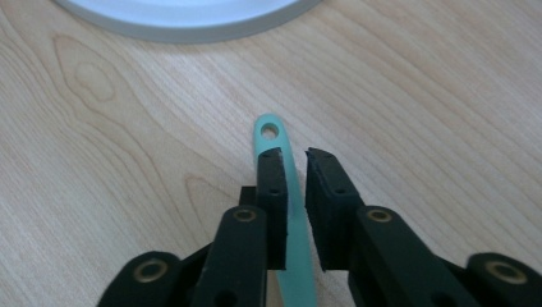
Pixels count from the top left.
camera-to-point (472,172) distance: 12.9 centimeters
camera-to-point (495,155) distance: 13.1 centimeters
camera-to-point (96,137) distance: 12.5 centimeters
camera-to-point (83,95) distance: 12.9 centimeters
